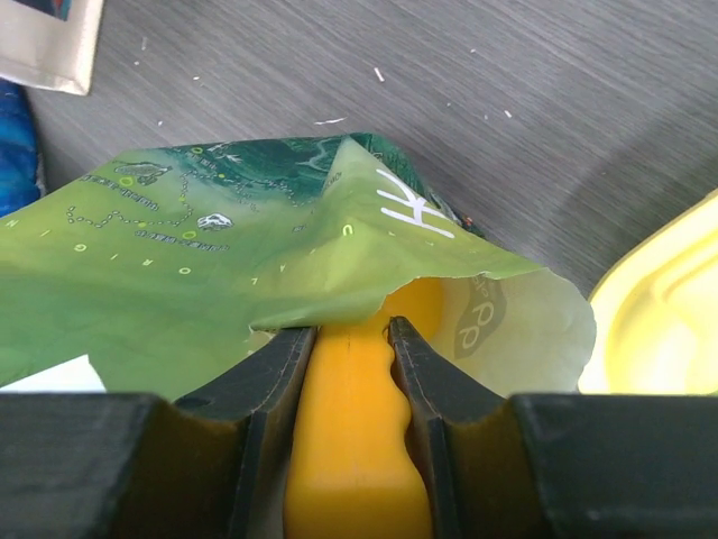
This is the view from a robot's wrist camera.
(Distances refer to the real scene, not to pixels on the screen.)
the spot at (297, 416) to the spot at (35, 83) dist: 42.8 cm
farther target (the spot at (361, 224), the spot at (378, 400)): The spot at (361, 224)
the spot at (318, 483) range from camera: 6.7 cm
